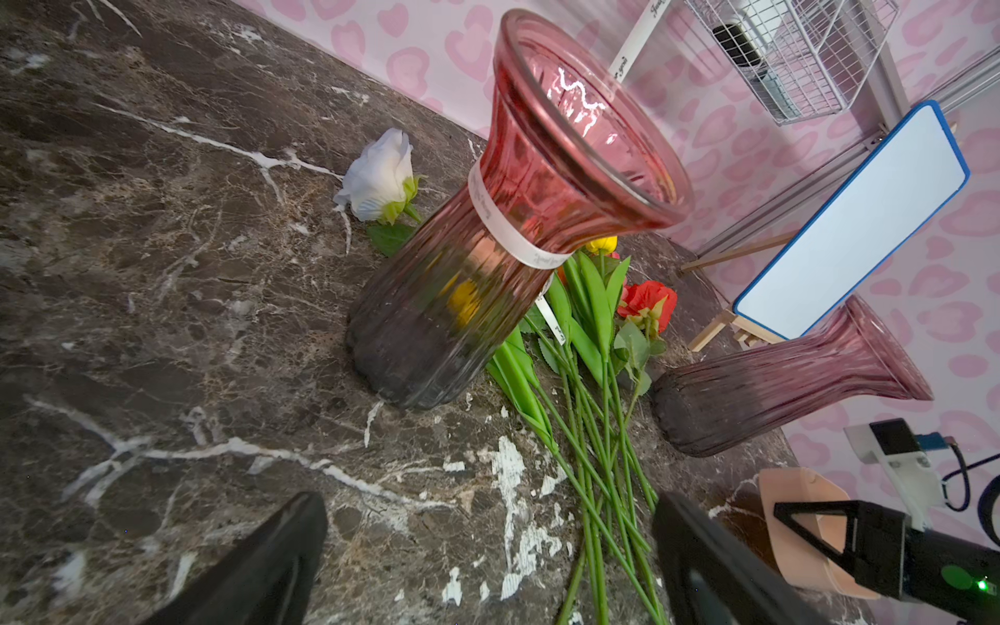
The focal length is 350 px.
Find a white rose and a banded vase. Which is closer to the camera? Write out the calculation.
White rose: at (378, 178), depth ≈ 27.9 cm
Banded vase: at (487, 270), depth ≈ 16.5 cm
Compare the depths: 16.5 < 27.9
Closer: banded vase
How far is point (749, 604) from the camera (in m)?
0.066
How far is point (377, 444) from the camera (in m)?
0.242
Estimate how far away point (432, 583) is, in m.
0.222
